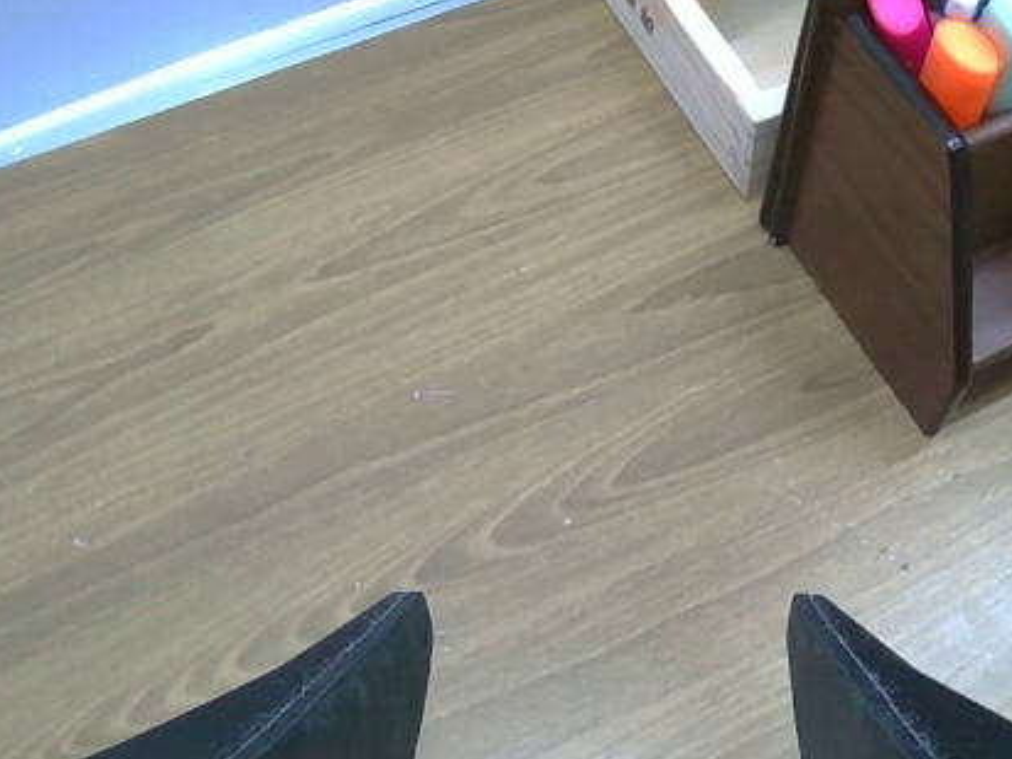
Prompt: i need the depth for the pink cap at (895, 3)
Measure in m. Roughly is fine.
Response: 0.33 m, roughly.

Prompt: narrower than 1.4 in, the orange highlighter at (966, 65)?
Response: Yep.

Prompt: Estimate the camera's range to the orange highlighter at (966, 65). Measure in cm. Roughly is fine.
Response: 31 cm, roughly.

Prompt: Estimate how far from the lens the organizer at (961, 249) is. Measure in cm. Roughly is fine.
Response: About 34 cm.

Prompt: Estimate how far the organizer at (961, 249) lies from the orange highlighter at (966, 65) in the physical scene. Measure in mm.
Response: Just about 62 mm.

